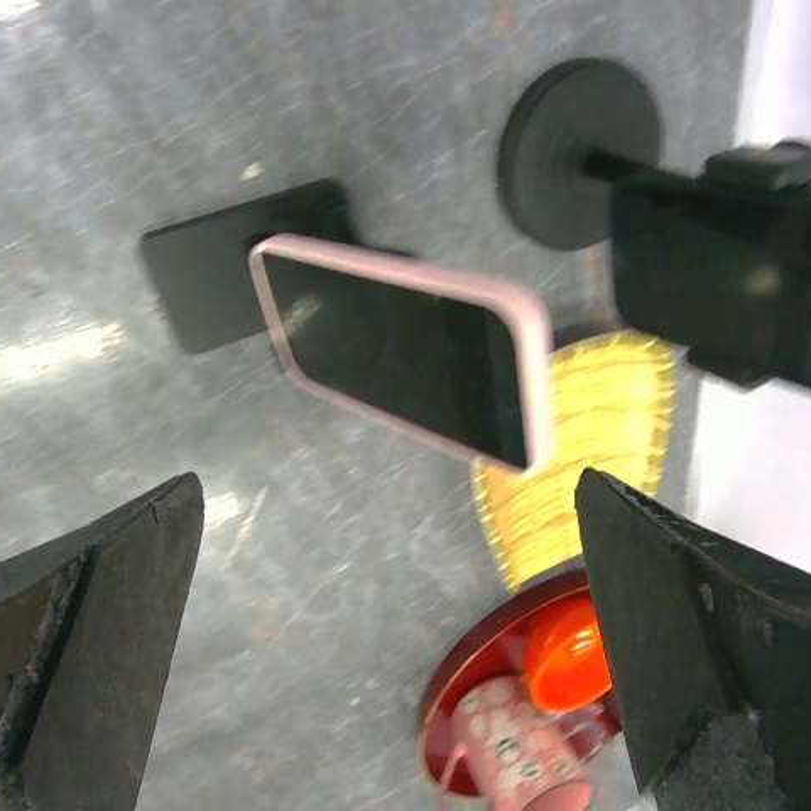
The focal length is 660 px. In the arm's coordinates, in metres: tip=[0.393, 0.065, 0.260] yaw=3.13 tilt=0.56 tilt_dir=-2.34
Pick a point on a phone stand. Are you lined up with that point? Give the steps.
Phone stand: pixel (196, 257)
Where the gripper would land: (211, 245)
Error right in the image: about -0.008 m
Error up in the image: about -0.006 m
Image right, in the arm's axes = (cos(yaw), sin(yaw)) = (cos(3.13), sin(3.13)) = (-1.000, 0.012)
Image up, in the arm's axes = (-sin(yaw), cos(yaw)) = (-0.012, -1.000)
Move = error right * image right + error up * image up = -0.008 * (-1.000, 0.012) + (-0.006) * (-0.012, -1.000) = (0.008, 0.006) m
Goal = tip + move = (0.393, 0.065) + (0.008, 0.006) = (0.401, 0.071) m
Distance to move = sqrt(0.008^2 + 0.006^2) = 0.010 m
Lined up (within 0.02 m)? 0.010 < 0.02, so yes
